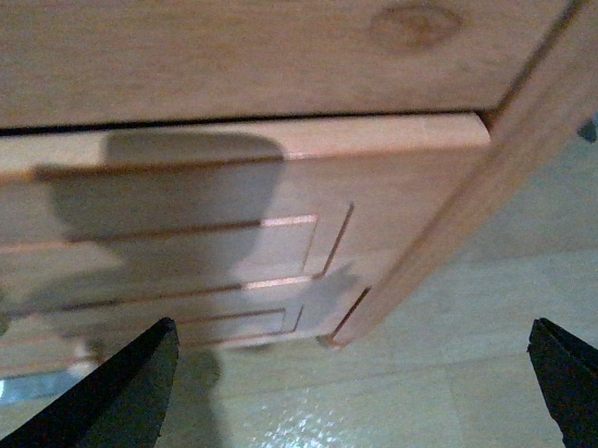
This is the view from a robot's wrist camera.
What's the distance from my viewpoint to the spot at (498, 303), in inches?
That's 21.6 in.

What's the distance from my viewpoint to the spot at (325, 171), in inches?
That's 5.4 in.

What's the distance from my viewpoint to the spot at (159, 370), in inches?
That's 3.5 in.

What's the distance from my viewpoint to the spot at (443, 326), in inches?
That's 20.9 in.

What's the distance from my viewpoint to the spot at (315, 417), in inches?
That's 18.4 in.

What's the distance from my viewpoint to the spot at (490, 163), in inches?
That's 6.0 in.

